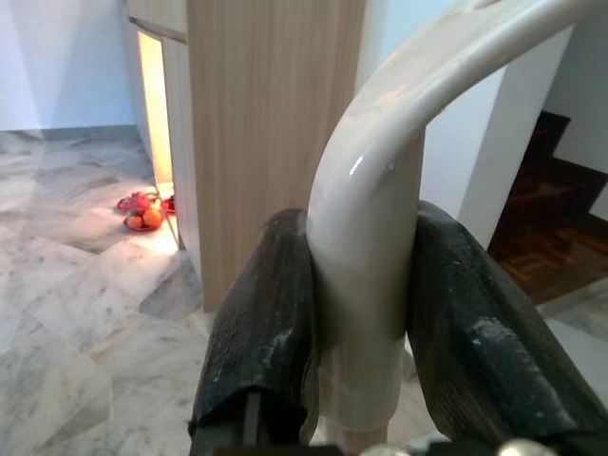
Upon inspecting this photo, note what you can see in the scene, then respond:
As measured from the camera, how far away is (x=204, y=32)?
2.808 ft

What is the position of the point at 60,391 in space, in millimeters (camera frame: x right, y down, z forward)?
(-626, 437, 966)

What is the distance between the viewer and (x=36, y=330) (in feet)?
3.714

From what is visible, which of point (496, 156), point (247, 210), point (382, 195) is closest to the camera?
point (382, 195)

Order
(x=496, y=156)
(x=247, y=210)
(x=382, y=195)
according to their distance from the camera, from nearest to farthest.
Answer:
(x=382, y=195) < (x=496, y=156) < (x=247, y=210)

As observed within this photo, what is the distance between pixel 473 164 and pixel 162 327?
987 mm

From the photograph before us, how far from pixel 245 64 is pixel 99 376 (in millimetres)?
892

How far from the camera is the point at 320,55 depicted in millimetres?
985

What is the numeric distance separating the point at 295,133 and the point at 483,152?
483mm

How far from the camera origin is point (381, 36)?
1.005 metres

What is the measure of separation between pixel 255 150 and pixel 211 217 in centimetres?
22.7

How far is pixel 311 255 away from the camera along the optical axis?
0.072 meters

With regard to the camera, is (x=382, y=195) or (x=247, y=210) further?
(x=247, y=210)

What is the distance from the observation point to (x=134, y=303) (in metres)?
1.260

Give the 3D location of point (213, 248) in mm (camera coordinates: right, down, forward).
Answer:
(-276, 83, 1134)

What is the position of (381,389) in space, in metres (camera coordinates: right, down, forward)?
(0.017, 0.039, 0.089)

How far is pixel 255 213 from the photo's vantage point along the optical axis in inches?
44.67

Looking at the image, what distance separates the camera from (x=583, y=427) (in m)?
0.079

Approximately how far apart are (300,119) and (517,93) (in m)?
0.518

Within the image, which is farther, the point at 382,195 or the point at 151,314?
the point at 151,314

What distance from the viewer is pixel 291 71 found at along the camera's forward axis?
38.15 inches

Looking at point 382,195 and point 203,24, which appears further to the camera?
point 203,24

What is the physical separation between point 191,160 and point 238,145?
141mm
